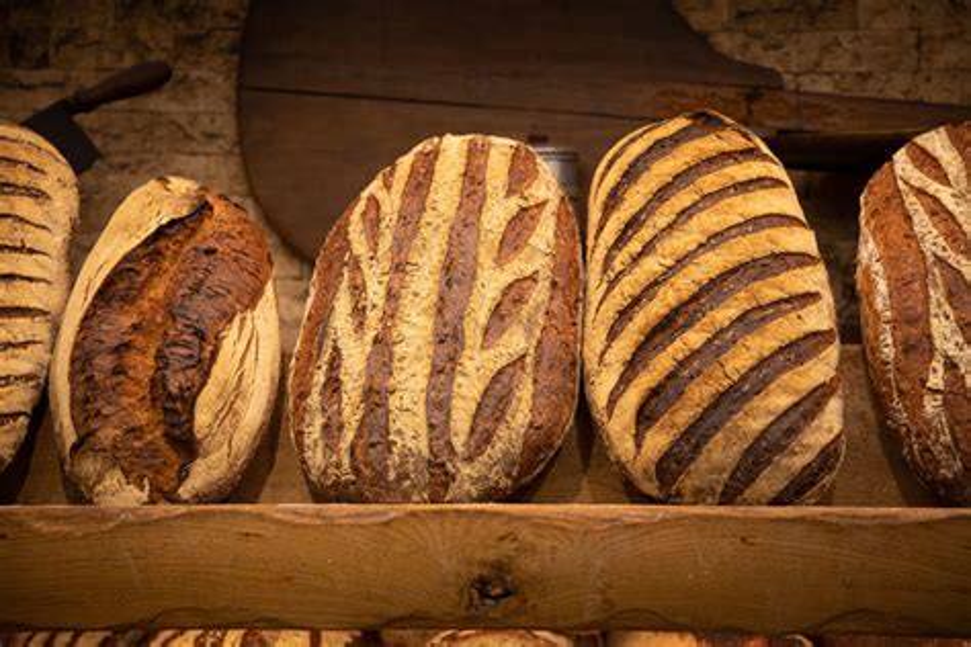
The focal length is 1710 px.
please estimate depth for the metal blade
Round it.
1.8 m
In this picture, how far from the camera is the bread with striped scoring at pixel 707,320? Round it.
1.2 m
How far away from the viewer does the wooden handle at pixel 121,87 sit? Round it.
1.7 m
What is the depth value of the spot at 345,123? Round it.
1.9 m
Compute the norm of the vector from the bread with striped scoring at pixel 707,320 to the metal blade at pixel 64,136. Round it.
0.8 m
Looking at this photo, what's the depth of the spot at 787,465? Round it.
1.2 m
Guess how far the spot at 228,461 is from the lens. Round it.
1.3 m
